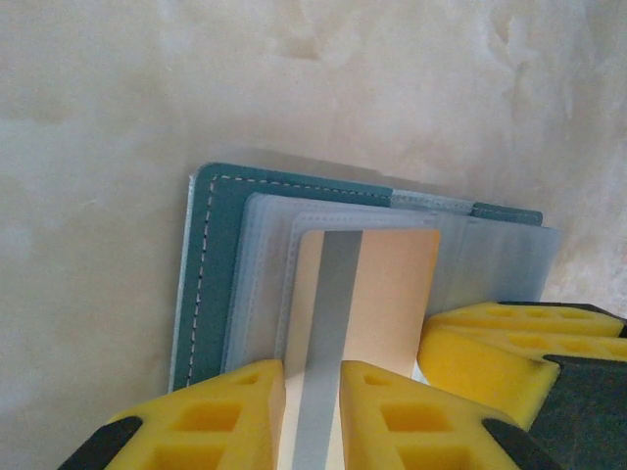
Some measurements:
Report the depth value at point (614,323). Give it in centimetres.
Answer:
12.5 cm
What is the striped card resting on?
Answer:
The clear sleeves of the holder
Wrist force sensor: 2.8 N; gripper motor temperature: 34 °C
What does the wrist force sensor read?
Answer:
2.8 N
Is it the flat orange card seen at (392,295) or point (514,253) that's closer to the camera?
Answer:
The flat orange card seen at (392,295)
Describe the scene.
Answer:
A teal card holder with light stitching lies open on a pale, marbled surface, showing clear plastic sleeves. A peach-coloured card with a grey stripe is at the front, between the yellow fingers of a gripper. Another yellow piece with a black part is at the right.
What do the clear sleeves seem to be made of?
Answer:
Plastic
